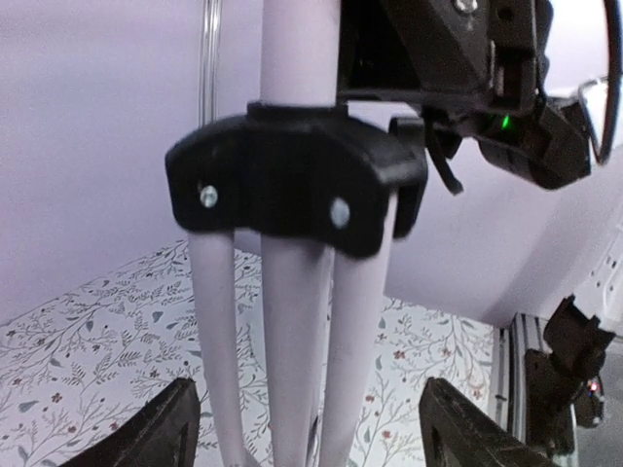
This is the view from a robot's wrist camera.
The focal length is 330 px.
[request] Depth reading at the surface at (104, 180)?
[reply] Around 547 millimeters.
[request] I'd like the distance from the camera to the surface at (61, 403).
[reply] Around 297 millimeters.
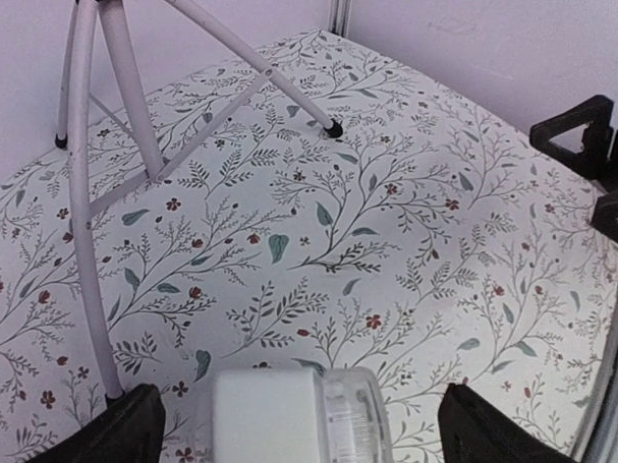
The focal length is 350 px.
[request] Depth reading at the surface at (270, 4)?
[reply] Around 535 millimeters.
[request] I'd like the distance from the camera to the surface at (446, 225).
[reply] Around 363 millimeters.
